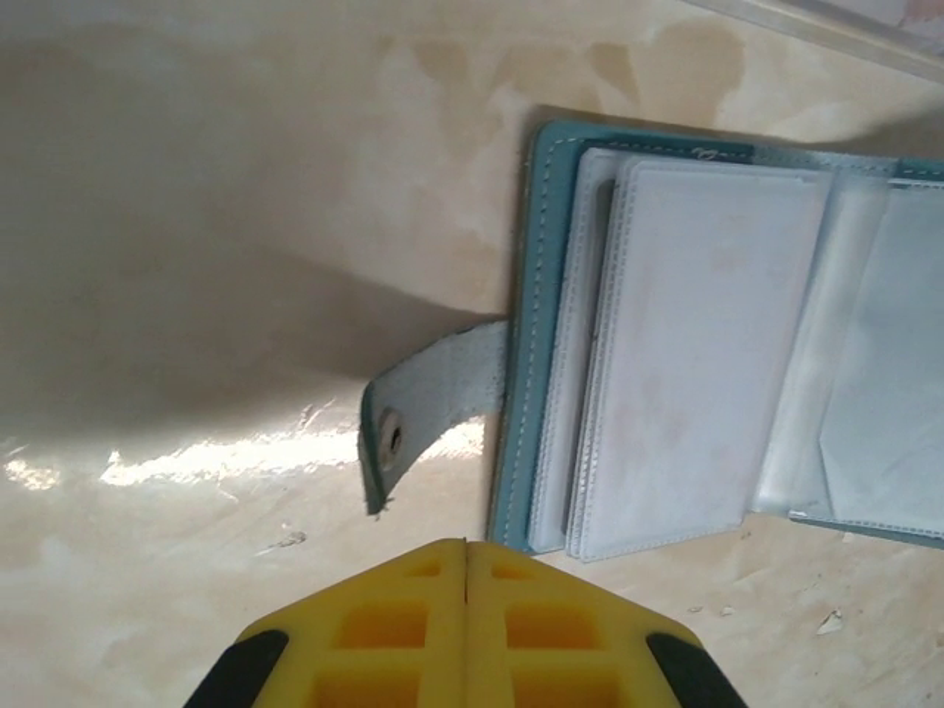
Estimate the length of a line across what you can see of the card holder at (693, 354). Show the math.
Real size ≈ 10.1 cm
Edges: (652, 133), (652, 545)
Size in the image = 545 − 133 = 412 px
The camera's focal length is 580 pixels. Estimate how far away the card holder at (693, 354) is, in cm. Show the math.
Distance from the camera = focal length × real size ÷ size in the image = 580 × 10.1 ÷ 412 = 14.2 cm
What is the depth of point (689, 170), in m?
0.118
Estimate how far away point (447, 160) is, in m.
0.112
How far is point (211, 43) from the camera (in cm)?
9.2
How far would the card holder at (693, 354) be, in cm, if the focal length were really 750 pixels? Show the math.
Distance from the camera = focal length × real size ÷ size in the image = 750 × 10.1 ÷ 412 = 18.4 cm
